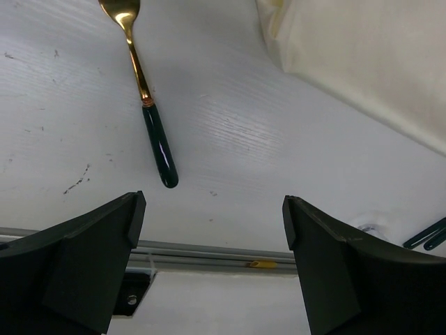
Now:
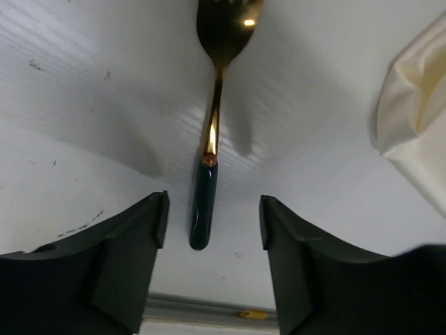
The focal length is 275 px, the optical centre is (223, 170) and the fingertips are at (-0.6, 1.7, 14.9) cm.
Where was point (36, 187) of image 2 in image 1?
[36, 151]
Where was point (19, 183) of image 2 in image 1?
[24, 149]
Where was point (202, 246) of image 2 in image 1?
[174, 184]
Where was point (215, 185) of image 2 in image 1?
[160, 121]
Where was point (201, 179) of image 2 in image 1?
[147, 119]
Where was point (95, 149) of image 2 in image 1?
[66, 113]
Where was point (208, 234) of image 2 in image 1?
[175, 172]
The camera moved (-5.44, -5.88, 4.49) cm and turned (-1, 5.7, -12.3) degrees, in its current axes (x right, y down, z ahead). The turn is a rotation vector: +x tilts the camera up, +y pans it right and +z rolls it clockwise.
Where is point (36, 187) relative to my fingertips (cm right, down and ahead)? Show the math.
Same point in image 1: (36, 151)
Lens distortion: small
With the camera's turn undone = (36, 151) rotated by (1, -5.7, 12.3) degrees = (2, 99)
Parallax in y = 99 - 187 = -88 px
Pixels from centre = 99 - 170 = -71 px
Depth = (focal length * move down - pixels from centre * move ahead) / parallax = (275 * (-5.88) - (-71) * 4.49) / (-88) = (-1617 - (-318.79)) / (-88) = -1298.21 / (-88) = 14.8 cm
Right of the camera = (x - centre x) * depth / focal length = (36 - 223) * 14.8 / 275 = -10.1 cm
Down from the camera = (y - centre y) * depth / focal length = (187 - 170) * 14.8 / 275 = 0.9 cm
From the fingertips = (right, down, depth) - fingertips = (-10.1, 0.9, 14.8) - (-0.6, 1.7, 14.9) = (-9.5, -0.8, -0.1) cm
Between the fingers? no
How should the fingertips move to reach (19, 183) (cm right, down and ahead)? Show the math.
Same point in image 1: (24, 149)
Lens distortion: small
With the camera's turn undone = (24, 149) rotated by (1, -5.7, 12.3) degrees = (-11, 94)
Parallax in y = 94 - 183 = -89 px
Pixels from centre = 94 - 170 = -76 px
Depth = (focal length * move down - pixels from centre * move ahead) / parallax = (275 * (-5.88) - (-76) * 4.49) / (-89) = (-1617 - (-341.24)) / (-89) = -1275.76 / (-89) = 14.3 cm
Right of the camera = (x - centre x) * depth / focal length = (19 - 223) * 14.3 / 275 = -10.6 cm
Down from the camera = (y - centre y) * depth / focal length = (183 - 170) * 14.3 / 275 = 0.7 cm
From the fingertips = (right, down, depth) - fingertips = (-10.6, 0.7, 14.3) - (-0.6, 1.7, 14.9) = (-10.0, -1.0, -0.6) cm
Between the fingers? no
